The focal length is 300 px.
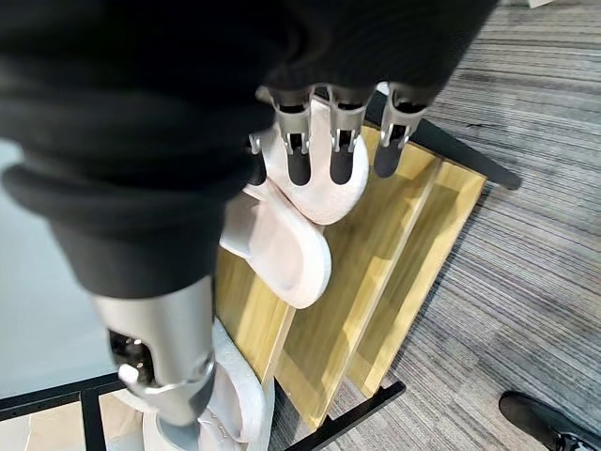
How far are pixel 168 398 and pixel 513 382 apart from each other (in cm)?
64.9

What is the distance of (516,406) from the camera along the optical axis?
513 millimetres

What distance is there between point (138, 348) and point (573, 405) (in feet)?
2.163

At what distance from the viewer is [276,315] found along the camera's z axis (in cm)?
36.9

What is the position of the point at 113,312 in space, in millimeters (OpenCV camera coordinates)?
(-35, 15, 60)

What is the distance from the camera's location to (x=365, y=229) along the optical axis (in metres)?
0.493

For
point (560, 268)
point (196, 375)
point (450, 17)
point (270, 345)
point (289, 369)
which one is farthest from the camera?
point (289, 369)

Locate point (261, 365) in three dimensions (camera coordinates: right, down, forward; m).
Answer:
(-0.032, 0.164, 0.389)

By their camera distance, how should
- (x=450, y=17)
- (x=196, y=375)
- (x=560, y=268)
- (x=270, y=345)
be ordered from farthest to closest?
(x=560, y=268) → (x=270, y=345) → (x=196, y=375) → (x=450, y=17)

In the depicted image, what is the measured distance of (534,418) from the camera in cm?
49.1

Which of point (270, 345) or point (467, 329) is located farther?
point (467, 329)

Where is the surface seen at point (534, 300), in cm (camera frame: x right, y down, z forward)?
(41.9, 10.3, 50.0)

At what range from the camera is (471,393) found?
1.860 feet

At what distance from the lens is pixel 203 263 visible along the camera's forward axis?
0.062 meters

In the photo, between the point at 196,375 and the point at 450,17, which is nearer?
the point at 450,17

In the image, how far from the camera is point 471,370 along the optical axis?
1.859ft

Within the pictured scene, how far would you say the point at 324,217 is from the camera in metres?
0.269

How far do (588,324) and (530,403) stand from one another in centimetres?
16.3

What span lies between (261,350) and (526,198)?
507 millimetres

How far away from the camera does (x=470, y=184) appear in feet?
1.823

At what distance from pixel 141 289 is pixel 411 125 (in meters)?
0.119

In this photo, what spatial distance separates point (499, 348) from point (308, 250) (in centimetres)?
47.6

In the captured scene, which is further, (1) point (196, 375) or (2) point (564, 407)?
(2) point (564, 407)
